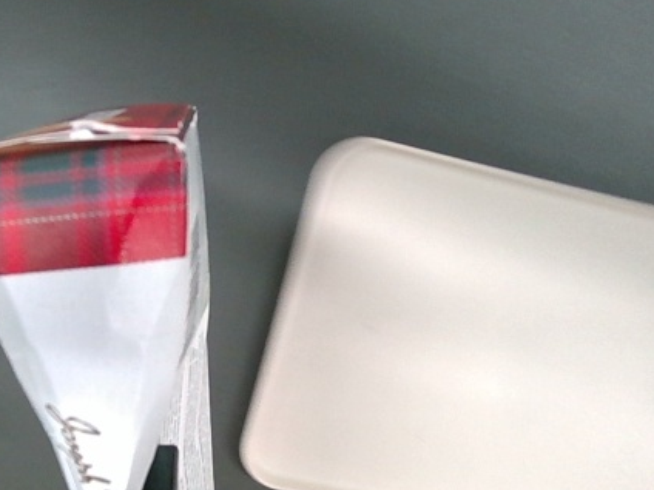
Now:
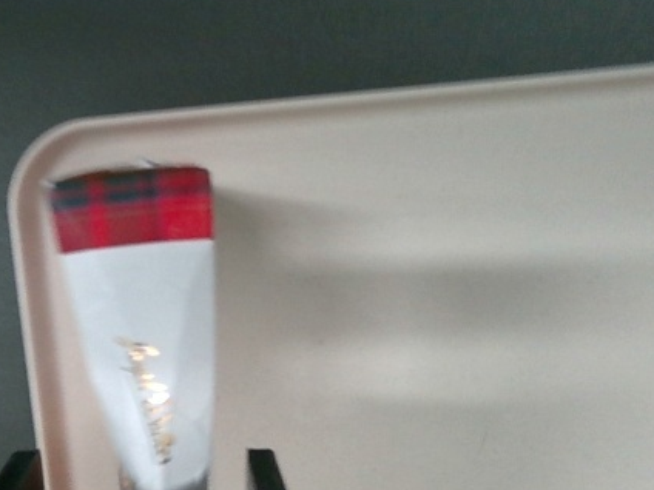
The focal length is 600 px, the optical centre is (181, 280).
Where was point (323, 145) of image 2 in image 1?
[490, 198]
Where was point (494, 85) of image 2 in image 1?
[590, 196]
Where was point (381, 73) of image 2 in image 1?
[536, 169]
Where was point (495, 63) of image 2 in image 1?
[595, 184]
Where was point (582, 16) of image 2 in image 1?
[648, 174]
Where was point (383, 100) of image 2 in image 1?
[530, 184]
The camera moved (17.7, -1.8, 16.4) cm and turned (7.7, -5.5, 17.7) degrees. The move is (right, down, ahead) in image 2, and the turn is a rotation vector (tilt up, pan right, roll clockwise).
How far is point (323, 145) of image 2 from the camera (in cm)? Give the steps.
Same point in image 1: (490, 198)
Lens distortion: small
Corrected for the turn = (490, 198) rotated by (-7.7, 5.5, -17.7) degrees = (529, 174)
Disparity in x = 529 - 323 = 206 px
Pixels from centre = 529 - 181 = 348 px
Depth = (focal length * move right - pixels from centre * move ahead) / disparity = (600 * 17.7 - 348 * 16.4) / 206 = (10620 - 5707.2) / 206 = 4912.8 / 206 = 23.8 cm
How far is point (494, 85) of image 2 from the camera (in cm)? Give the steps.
Same point in image 1: (590, 196)
Lens distortion: small
Corrected for the turn = (590, 196) rotated by (-7.7, 5.5, -17.7) degrees = (632, 138)
Disparity in x = 632 - 494 = 138 px
Pixels from centre = 632 - 181 = 451 px
Depth = (focal length * move right - pixels from centre * move ahead) / disparity = (600 * 17.7 - 451 * 16.4) / 138 = (10620 - 7396.4) / 138 = 3223.6 / 138 = 23.4 cm
